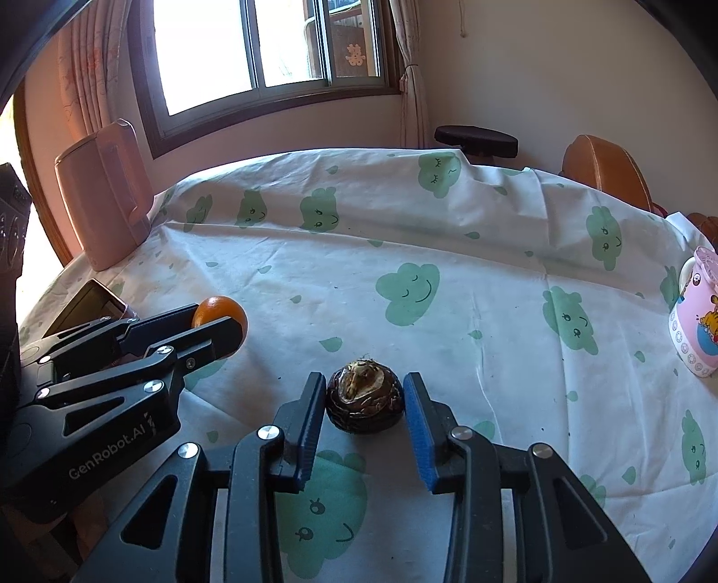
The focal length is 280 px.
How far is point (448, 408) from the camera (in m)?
0.090
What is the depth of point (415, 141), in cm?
184.1
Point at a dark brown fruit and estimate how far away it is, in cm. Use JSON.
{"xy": [365, 404], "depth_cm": 11.2}
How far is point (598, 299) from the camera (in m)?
0.167
